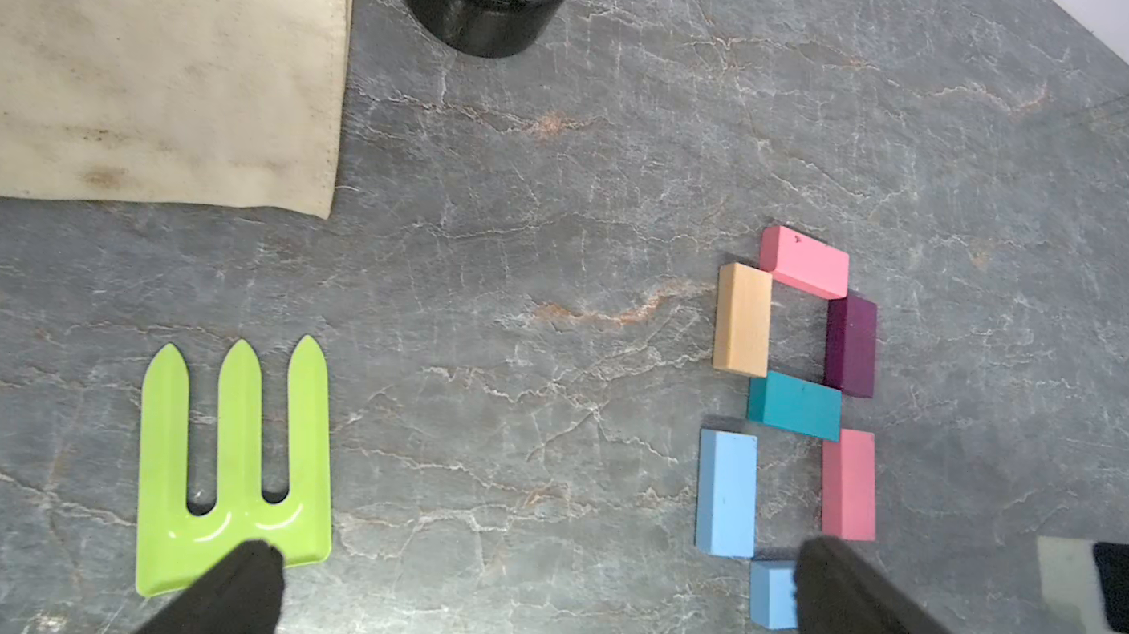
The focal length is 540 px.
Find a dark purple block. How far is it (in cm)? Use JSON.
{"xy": [850, 315], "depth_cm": 35.2}
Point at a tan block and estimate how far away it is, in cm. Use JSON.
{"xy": [742, 328], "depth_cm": 31.7}
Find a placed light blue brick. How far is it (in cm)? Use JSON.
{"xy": [726, 462], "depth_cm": 29.8}
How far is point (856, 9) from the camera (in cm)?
42.5
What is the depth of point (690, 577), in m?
0.295
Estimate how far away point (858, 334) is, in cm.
35.3
